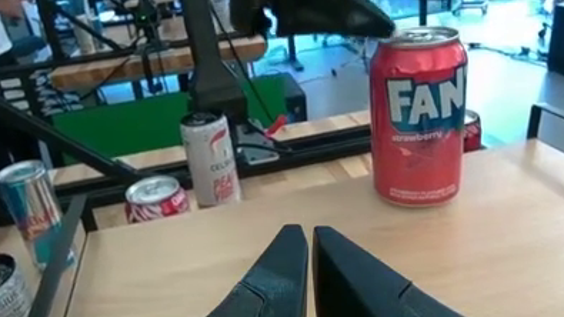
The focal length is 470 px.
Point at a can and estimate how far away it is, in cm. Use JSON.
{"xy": [419, 117], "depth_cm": 31.0}
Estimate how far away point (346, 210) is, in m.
0.36
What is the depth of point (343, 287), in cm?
7.8
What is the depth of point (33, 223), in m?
0.55
